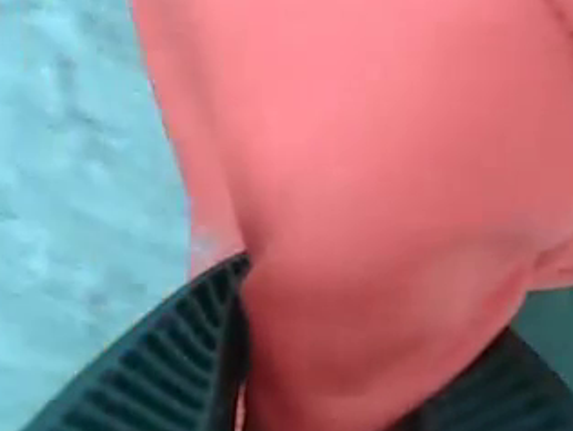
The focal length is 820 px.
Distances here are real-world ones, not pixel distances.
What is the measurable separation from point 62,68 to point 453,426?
0.19 meters

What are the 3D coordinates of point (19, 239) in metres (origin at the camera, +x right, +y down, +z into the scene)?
(-0.081, 0.007, 0.266)

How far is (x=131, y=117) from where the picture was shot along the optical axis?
25.6 cm

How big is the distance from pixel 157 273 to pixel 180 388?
0.555 ft

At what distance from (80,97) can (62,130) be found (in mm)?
12

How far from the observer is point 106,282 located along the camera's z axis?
269mm

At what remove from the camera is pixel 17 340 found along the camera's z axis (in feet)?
0.90

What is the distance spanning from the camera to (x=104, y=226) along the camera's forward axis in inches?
10.42

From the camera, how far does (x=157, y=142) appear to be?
0.26 m

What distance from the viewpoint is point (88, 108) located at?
255mm

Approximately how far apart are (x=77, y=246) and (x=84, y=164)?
0.086 feet

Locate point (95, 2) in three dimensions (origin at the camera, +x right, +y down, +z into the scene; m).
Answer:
(-0.056, -0.063, 0.247)

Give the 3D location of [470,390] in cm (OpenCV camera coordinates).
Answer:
(2.2, 2.1, 10.0)

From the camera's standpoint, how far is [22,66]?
0.827 ft

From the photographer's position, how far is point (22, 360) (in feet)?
0.91

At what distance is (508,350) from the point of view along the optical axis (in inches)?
4.17
